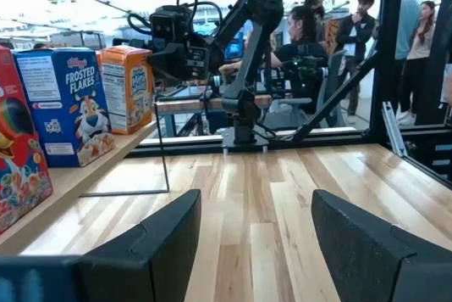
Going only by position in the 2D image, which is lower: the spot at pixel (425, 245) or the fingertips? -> the spot at pixel (425, 245)
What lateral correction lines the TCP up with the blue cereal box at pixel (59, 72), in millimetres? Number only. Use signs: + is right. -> -184
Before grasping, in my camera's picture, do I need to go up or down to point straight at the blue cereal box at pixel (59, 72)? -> up
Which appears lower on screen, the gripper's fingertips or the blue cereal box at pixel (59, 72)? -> the gripper's fingertips
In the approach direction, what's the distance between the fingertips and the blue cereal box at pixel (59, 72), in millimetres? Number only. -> 182
